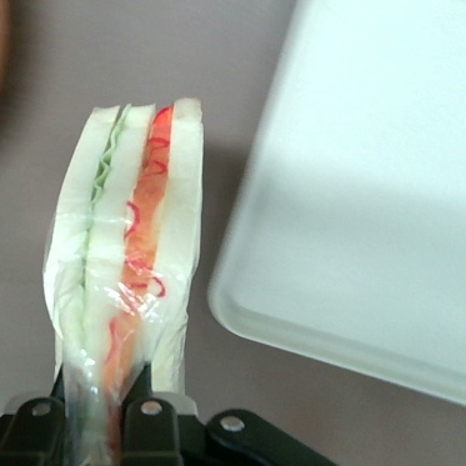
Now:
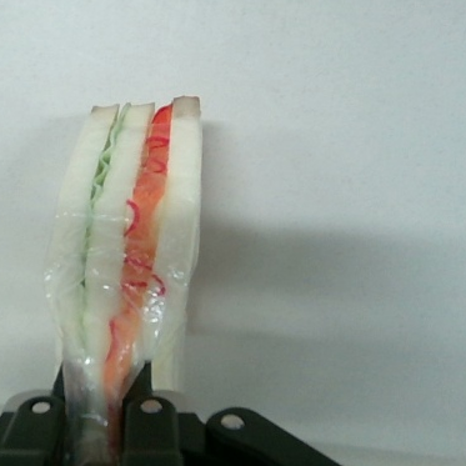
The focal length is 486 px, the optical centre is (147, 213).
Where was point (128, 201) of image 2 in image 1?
moved
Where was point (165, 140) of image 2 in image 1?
moved
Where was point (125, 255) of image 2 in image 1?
moved
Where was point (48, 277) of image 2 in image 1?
moved
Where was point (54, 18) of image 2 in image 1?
out of view
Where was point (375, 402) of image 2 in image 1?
out of view
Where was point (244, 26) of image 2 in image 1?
out of view
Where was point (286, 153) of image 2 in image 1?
out of view
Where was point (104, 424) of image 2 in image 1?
moved
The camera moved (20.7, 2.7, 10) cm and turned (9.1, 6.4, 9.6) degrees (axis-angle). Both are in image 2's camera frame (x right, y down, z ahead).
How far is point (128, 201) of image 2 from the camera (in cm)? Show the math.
In image 1: it moved, so can't triangulate
Estimated depth: about 14.7 cm
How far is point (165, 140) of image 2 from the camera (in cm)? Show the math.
In image 1: it moved, so can't triangulate
Estimated depth: about 16.6 cm
